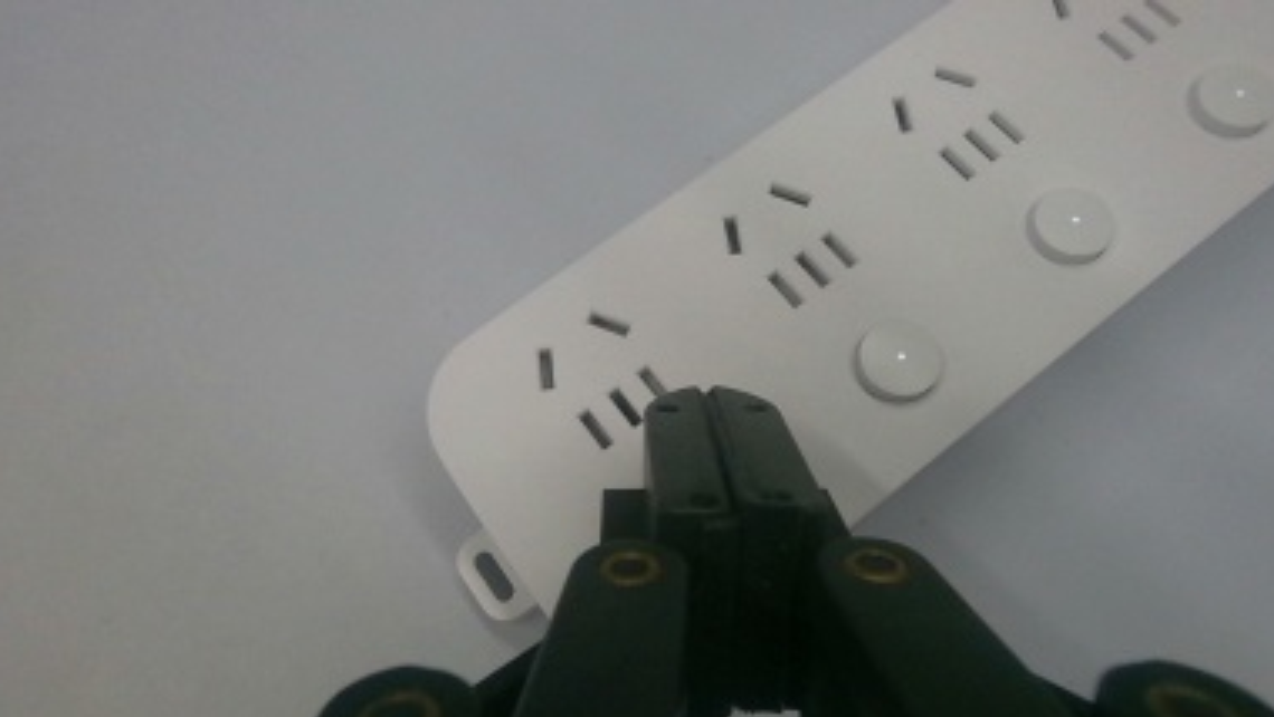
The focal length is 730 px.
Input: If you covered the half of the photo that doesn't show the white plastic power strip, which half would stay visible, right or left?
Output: right
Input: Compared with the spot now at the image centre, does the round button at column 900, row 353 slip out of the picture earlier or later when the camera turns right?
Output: later
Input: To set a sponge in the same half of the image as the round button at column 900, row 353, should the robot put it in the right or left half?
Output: right
